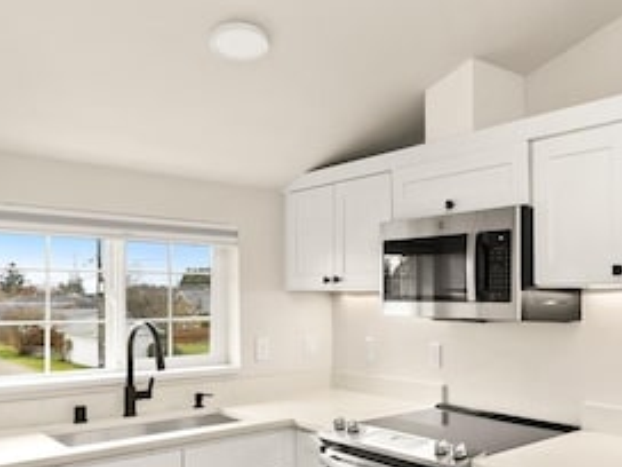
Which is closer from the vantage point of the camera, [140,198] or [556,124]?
[556,124]

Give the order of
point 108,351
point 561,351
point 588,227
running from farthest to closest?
1. point 108,351
2. point 561,351
3. point 588,227

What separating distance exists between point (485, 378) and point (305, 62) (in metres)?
1.52

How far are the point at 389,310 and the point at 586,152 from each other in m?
1.11

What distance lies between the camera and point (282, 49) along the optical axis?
258cm

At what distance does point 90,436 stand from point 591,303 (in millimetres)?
2108

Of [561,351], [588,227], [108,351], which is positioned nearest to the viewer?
[588,227]

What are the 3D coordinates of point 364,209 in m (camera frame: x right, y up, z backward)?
(0.27, 0.11, -3.08)

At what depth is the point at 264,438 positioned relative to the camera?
2.84 metres

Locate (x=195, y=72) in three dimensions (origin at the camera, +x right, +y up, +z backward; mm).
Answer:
(-385, 583, -2677)

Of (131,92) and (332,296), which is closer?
(131,92)

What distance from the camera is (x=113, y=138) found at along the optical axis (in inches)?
120

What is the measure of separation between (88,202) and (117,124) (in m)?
0.46

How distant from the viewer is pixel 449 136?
2660 mm

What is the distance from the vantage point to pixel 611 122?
200 cm

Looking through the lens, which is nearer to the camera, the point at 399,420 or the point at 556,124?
the point at 556,124

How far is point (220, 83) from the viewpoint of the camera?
9.02 feet

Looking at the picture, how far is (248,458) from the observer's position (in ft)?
9.12

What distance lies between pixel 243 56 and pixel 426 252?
3.23ft

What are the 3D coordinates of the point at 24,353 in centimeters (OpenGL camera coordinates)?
(-118, -54, -315)

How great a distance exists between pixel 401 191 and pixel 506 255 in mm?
725

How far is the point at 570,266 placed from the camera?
2099 millimetres

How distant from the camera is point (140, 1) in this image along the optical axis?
7.70 ft
